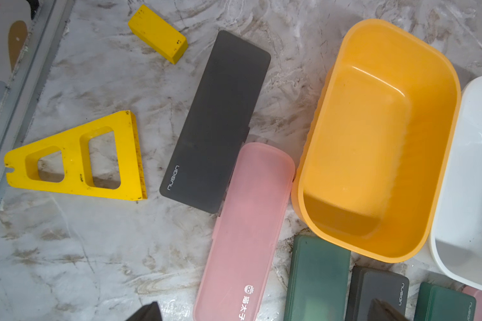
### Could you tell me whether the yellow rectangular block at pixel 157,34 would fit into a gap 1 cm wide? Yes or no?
No

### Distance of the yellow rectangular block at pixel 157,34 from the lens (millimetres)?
Somewhere near 253 mm.

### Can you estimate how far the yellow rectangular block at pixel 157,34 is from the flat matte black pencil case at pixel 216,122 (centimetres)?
Somewhere around 12.1 cm.

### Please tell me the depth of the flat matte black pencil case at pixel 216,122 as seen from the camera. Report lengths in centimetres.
24.9 cm or so.

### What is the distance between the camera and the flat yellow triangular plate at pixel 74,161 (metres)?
About 0.229 m from the camera.

